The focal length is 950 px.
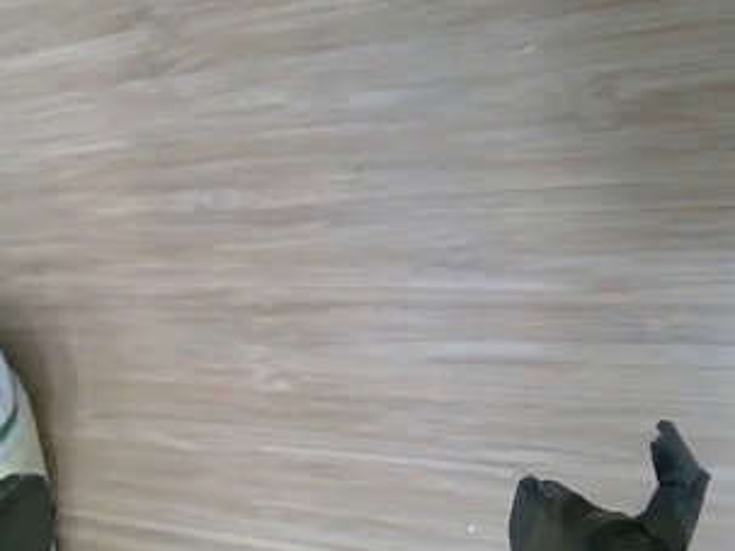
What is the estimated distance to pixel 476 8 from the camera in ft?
0.636

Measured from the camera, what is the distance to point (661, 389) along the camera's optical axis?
20.7cm

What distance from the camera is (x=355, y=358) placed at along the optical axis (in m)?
0.240

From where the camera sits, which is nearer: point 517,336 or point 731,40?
point 731,40

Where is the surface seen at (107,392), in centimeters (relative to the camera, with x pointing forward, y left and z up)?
(28.6, 8.0, -3.6)

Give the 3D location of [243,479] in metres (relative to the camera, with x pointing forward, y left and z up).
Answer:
(0.275, 0.037, -0.060)

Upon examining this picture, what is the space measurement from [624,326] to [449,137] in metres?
0.054

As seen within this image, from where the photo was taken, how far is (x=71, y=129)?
0.252 m

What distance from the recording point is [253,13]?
215mm

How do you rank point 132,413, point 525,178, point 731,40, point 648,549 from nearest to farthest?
point 648,549 → point 731,40 → point 525,178 → point 132,413

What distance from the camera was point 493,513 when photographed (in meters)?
0.240

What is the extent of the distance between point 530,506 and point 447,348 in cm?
8.2

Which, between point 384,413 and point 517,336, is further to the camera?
point 384,413

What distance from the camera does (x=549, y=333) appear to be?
0.214 metres

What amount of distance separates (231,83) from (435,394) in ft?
0.289

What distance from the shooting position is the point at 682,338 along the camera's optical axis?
0.201 metres

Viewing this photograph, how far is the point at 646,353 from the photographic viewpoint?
205 mm

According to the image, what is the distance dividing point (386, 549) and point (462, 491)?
1.36 inches

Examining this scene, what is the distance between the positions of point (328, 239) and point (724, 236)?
0.087 meters

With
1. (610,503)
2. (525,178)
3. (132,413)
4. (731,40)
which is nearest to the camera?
(731,40)

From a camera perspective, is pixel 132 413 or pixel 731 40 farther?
pixel 132 413

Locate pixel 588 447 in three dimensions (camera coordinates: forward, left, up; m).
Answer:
(0.220, -0.051, -0.040)

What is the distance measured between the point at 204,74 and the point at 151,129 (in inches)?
0.91
